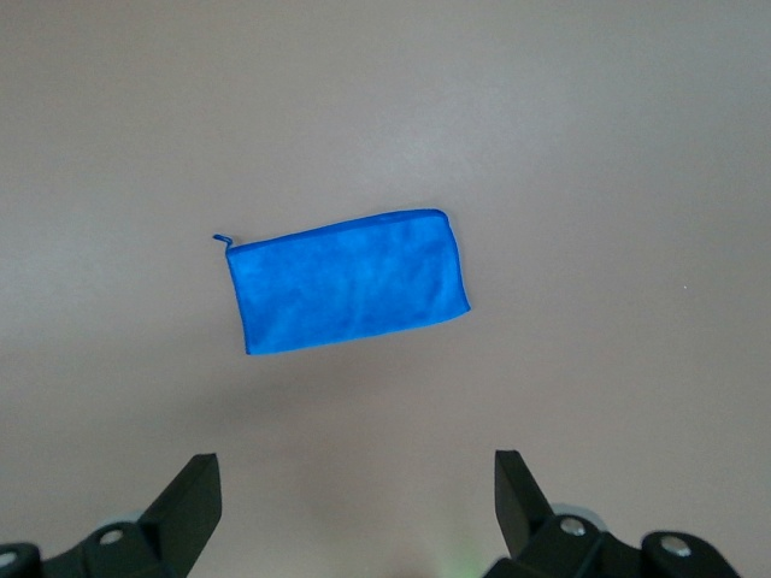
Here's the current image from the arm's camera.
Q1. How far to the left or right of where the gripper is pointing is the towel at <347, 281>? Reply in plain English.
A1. It's 0.038 m left.

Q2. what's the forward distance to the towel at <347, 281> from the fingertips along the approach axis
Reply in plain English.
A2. Around 0.445 m to go.

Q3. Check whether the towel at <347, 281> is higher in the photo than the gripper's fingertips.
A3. Yes.

